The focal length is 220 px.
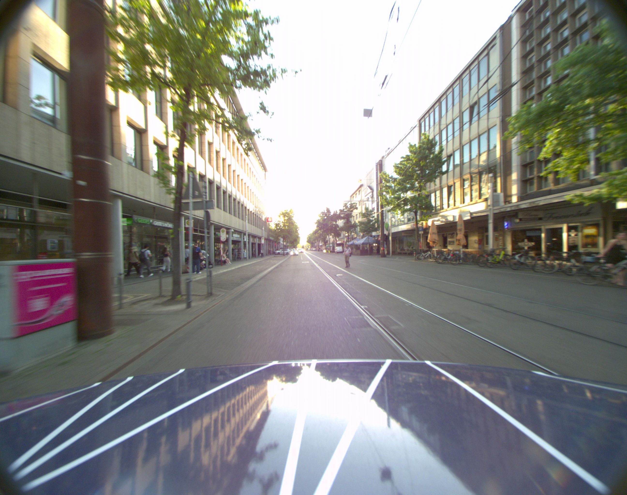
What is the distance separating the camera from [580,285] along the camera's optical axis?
7.36 metres

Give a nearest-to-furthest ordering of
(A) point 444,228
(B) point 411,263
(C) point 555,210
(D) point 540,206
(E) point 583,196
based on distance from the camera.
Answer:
(E) point 583,196 < (D) point 540,206 < (C) point 555,210 < (B) point 411,263 < (A) point 444,228

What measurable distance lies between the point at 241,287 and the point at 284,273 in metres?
5.05

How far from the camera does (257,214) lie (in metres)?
38.2

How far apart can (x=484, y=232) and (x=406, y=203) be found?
6.90 metres

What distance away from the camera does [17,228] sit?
29.3ft

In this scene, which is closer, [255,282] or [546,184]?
[255,282]

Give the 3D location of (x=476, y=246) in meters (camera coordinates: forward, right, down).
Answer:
(19.19, 14.09, -0.33)

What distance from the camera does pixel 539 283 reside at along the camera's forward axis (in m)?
8.56

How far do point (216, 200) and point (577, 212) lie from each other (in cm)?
2462

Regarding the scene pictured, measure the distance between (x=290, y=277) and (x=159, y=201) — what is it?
808 cm

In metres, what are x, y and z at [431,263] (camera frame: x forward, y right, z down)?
(18.51, 9.85, 1.09)

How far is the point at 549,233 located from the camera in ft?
53.8

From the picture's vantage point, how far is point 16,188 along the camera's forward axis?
25.0 ft

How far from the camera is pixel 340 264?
20.5 m

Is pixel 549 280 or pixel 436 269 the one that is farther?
pixel 436 269

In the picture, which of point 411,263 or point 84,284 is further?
point 411,263

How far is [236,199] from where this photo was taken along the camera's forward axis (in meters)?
26.2

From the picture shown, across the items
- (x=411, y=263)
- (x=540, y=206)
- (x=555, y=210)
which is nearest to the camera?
(x=540, y=206)

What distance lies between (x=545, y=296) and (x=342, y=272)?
9.27 meters

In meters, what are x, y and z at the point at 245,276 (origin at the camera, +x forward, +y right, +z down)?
(13.90, -4.40, 1.65)

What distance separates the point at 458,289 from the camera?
26.7 feet

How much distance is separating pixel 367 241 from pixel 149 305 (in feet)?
113
